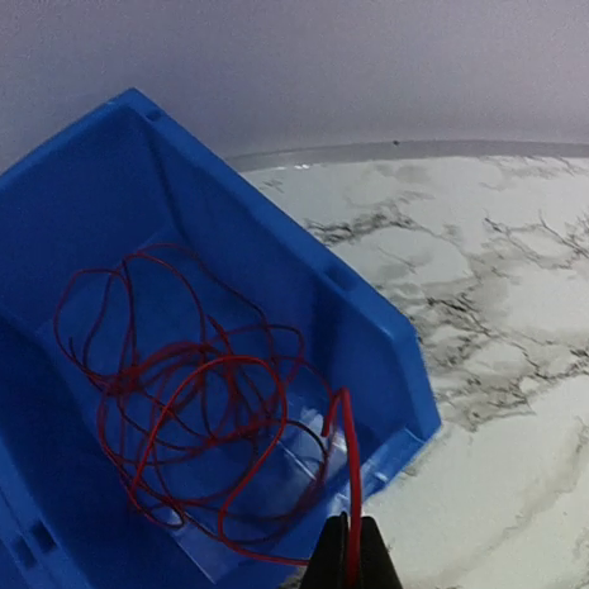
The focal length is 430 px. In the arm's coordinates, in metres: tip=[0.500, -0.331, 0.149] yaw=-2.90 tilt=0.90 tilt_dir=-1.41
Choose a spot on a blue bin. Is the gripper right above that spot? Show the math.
Blue bin: at (120, 183)
Where the gripper would land: (328, 523)
Gap right in the image ≈ -0.132 m
Gap up in the image ≈ 0.180 m
Image right, in the arm's axes = (cos(yaw), sin(yaw)) = (cos(-2.90), sin(-2.90)) = (-0.971, -0.239)
Image up, in the arm's axes = (-sin(yaw), cos(yaw)) = (0.239, -0.971)
Move = gap right × image right + gap up × image up = -0.132 × (-0.971, -0.239) + 0.180 × (0.239, -0.971) = (0.171, -0.143) m
New position = tip + move = (0.500, -0.331) + (0.171, -0.143) = (0.671, -0.474) m
Length of the move = √(0.171² + (-0.143)²) = 0.223 m
Lined up (within 0.02 m)? 0.223 ≥ 0.02, so no
